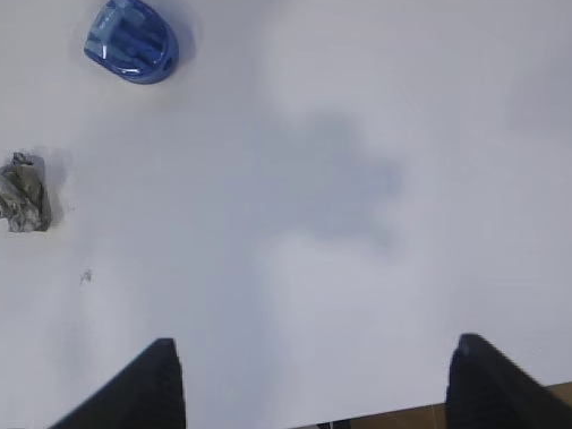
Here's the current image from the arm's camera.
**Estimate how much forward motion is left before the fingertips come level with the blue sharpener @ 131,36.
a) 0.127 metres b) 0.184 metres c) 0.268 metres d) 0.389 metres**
b

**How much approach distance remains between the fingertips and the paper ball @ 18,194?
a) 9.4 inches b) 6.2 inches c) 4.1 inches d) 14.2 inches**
b

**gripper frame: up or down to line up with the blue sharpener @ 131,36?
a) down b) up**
b

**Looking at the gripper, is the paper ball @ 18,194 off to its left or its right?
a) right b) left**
b

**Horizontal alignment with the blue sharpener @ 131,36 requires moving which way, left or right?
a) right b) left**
b

